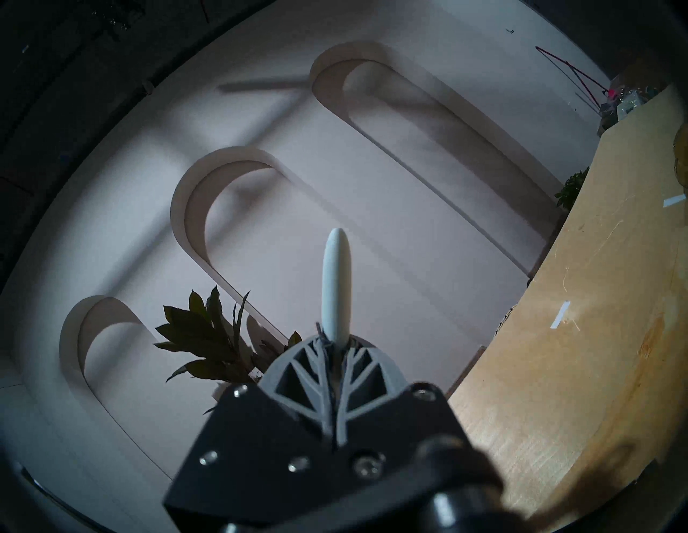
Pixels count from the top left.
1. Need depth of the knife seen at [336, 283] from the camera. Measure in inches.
4.2 in
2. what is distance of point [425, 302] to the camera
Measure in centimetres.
169.4 cm
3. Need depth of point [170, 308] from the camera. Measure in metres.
1.115 m
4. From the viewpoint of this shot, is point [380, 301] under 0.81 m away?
no
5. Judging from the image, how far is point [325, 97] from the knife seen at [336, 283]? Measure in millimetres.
2236 mm
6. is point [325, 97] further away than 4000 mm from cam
no
